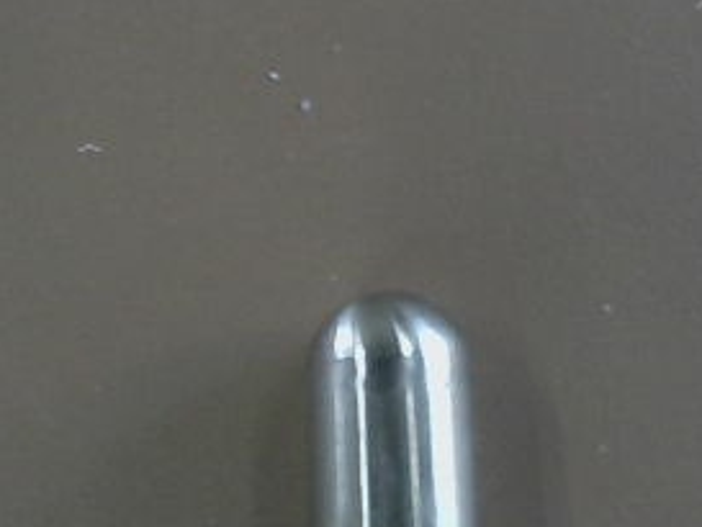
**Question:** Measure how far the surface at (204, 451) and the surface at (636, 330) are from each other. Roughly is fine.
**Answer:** 3 inches

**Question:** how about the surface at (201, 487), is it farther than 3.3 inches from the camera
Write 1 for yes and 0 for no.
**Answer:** 1

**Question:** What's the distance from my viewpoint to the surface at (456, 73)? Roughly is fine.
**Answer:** 7 inches

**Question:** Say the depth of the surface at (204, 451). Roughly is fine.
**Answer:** 7 inches

